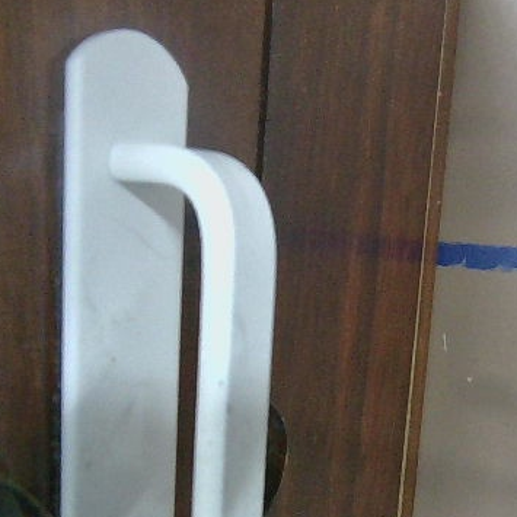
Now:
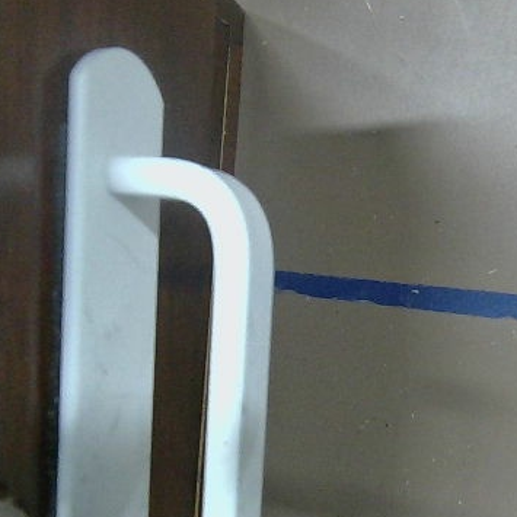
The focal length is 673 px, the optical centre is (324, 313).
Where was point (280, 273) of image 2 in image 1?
[505, 249]
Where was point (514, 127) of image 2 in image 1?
out of view
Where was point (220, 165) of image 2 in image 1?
[436, 128]
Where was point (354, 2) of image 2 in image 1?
out of view
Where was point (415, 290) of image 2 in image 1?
out of view
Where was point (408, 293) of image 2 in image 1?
out of view
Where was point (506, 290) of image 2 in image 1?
out of view
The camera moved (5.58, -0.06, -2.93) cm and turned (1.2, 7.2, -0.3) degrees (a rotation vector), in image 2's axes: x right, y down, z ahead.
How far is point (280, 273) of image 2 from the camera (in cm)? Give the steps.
Same point in image 1: (505, 249)
Lens distortion: small
Without the rotation = (505, 249) rotated by (-1.2, -7.2, 0.3) degrees = (417, 265)
Parallax in x = 417 − 280 = 137 px
Pixels from centre = 417 − 324 = 93 px
Depth = (focal length × move right − pixels from centre × move ahead) ÷ parallax = (673 × 5.58 − 93 × (-2.93)) ÷ 137 = (3755.34 − (-272.49)) ÷ 137 = 4027.83 ÷ 137 = 29.4 cm
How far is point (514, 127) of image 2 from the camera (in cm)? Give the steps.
Same point in image 1: out of view, so can't triangulate
Estimated depth ≈ 24.5 cm
